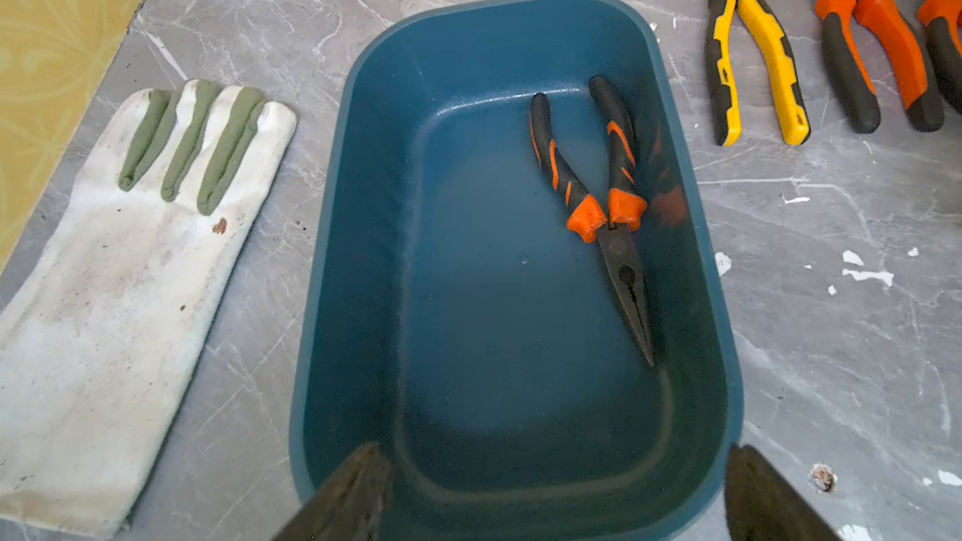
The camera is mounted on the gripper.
Find the gripper displacement, left-right and up-down in the camera view, that aligns it with the orange pliers at pixel (x=959, y=6). (Unit: m)
0.252 m right / 0.066 m up
Check the distance from my fingertips to the teal storage box at pixel (x=554, y=450). (Unit: m)
Around 0.127 m
Tool tip moves 0.4 m along its heading. Still short of the orange pliers at pixel (x=959, y=6) afterwards?
No
